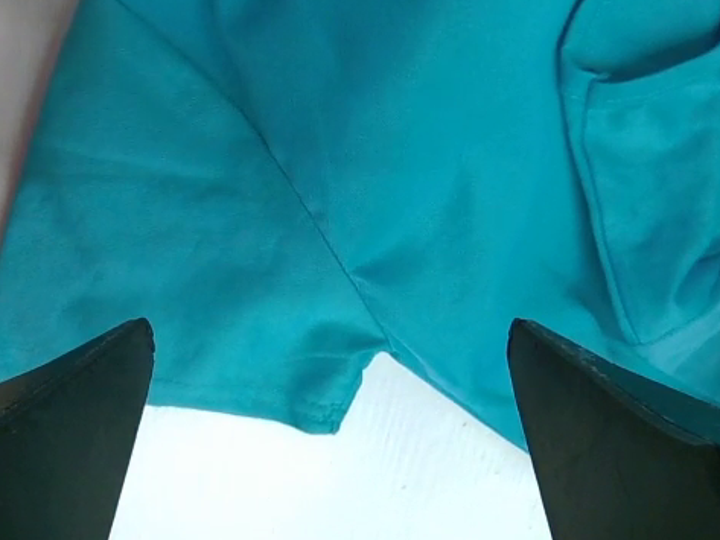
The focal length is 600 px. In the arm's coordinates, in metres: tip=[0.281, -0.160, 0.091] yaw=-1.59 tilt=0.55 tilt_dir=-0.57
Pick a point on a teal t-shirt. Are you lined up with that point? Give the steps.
Teal t-shirt: at (353, 123)
Spot straight below the gripper: (259, 229)
Gap right in the picture ≈ 0.028 m
Gap up in the picture ≈ 0.041 m
Picture right, in the arm's axes = (cos(yaw), sin(yaw)) = (cos(-1.59), sin(-1.59)) = (-0.019, -1.000)
Picture up, in the arm's axes = (-sin(yaw), cos(yaw)) = (1.000, -0.019)
Move = gap right × picture right + gap up × picture up = 0.028 × (-0.019, -1.000) + 0.041 × (1.000, -0.019) = (0.040, -0.029) m
Goal = tip + move = (0.281, -0.160) + (0.040, -0.029) = (0.321, -0.189) m
Distance to move = √(0.040² + (-0.029)²) = 0.049 m
Lined up (within 0.02 m)? 0.049 ≥ 0.02, so no
